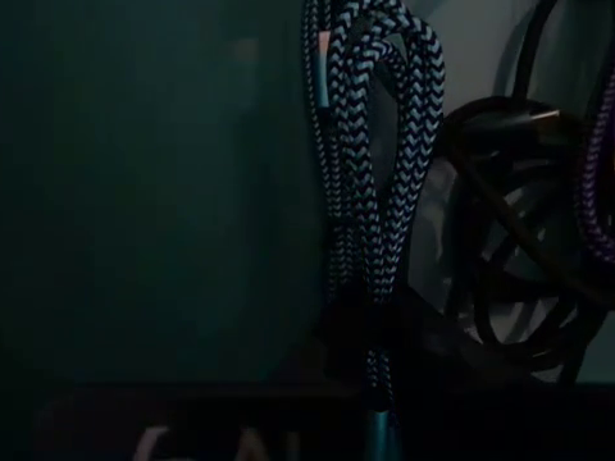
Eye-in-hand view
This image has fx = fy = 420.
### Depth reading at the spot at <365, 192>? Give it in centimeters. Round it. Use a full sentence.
The scene depth at the spot at <365, 192> is 10 cm.

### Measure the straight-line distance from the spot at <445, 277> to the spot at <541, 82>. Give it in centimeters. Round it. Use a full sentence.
The spot at <445, 277> and the spot at <541, 82> are 7 cm apart.

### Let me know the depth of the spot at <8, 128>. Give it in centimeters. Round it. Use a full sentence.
From the lens, the spot at <8, 128> is about 15 cm away.

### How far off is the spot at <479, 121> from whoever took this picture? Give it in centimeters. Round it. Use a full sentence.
From where the picture was taken, the spot at <479, 121> is about 12 cm away.

